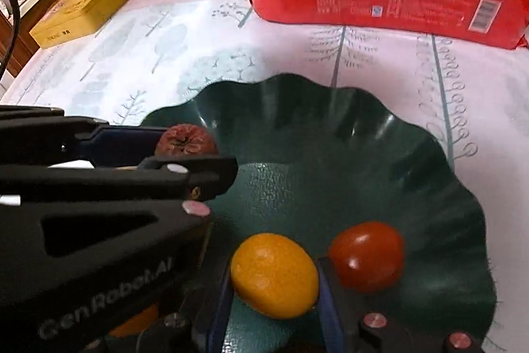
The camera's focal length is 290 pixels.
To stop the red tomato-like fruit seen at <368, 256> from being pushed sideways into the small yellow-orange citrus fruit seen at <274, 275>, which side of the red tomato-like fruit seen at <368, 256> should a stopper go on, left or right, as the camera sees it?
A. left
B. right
A. left
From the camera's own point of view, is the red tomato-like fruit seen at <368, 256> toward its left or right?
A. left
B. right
B. right
